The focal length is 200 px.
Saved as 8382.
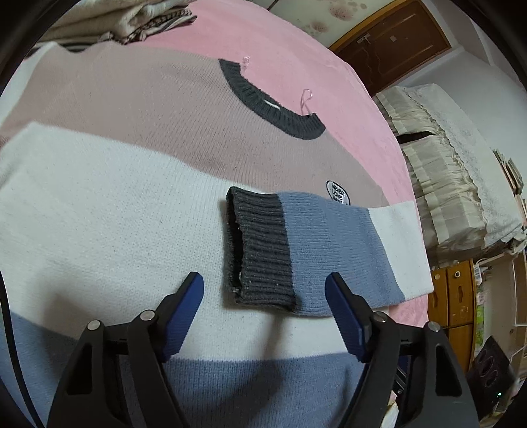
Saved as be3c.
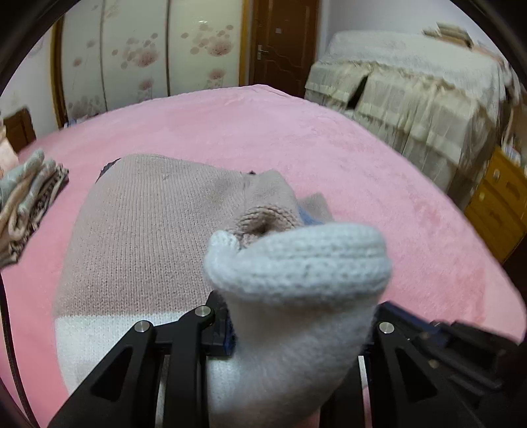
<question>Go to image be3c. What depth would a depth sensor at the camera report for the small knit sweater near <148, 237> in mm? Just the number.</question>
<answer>124</answer>
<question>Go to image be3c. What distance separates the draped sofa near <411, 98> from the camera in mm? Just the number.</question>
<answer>645</answer>
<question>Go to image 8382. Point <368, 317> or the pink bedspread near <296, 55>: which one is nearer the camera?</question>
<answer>point <368, 317></answer>
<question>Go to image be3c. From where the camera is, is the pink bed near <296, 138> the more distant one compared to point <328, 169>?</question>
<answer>yes</answer>
